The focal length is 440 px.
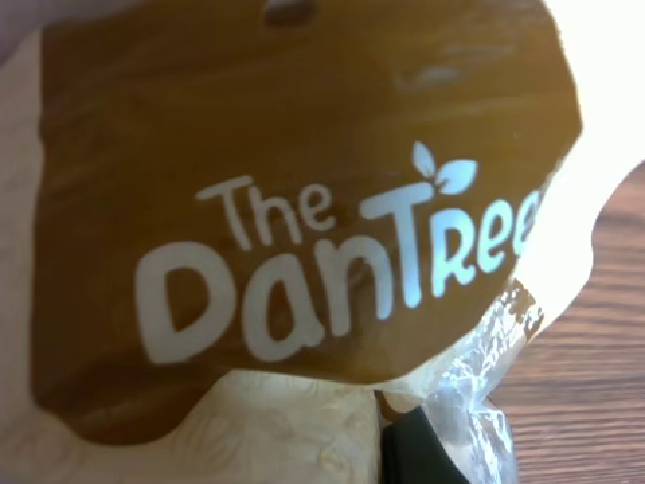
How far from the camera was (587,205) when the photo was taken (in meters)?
0.122

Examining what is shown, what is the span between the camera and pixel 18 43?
0.307ft

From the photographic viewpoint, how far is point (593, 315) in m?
0.137

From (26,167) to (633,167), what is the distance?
15.6 centimetres

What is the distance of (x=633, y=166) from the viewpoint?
12.2 cm

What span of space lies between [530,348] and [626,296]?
0.125 feet

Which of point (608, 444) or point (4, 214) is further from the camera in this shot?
point (608, 444)

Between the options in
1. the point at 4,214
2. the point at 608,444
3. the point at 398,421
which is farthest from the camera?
the point at 608,444

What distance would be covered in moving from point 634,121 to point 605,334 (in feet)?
0.233

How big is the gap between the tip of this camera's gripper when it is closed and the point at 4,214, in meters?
0.083

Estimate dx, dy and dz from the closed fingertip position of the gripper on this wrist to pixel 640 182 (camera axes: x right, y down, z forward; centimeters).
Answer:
(8.9, -5.2, 2.9)

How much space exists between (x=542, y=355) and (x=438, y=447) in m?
0.095

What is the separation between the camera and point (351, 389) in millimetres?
75

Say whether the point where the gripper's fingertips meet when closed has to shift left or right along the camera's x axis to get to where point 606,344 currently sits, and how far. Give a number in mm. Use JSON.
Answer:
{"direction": "right", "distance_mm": 91}

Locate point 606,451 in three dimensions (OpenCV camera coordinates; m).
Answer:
(0.111, 0.082, 0.160)

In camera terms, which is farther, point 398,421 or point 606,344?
point 606,344

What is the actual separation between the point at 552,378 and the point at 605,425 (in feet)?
0.123

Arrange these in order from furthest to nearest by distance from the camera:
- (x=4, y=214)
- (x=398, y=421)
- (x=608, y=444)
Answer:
1. (x=608, y=444)
2. (x=4, y=214)
3. (x=398, y=421)

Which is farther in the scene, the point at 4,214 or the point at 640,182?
the point at 640,182

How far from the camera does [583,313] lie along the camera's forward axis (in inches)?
5.37

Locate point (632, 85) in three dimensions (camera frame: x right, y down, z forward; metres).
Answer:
(0.086, -0.043, 0.112)

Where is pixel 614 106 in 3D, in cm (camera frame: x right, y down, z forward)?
(8.1, -3.8, 11.4)

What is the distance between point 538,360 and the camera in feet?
0.458

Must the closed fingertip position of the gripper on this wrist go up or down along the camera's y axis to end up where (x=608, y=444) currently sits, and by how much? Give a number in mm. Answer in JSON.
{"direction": "down", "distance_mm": 45}

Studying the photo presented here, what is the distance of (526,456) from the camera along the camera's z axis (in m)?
0.153

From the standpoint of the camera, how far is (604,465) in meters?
0.162
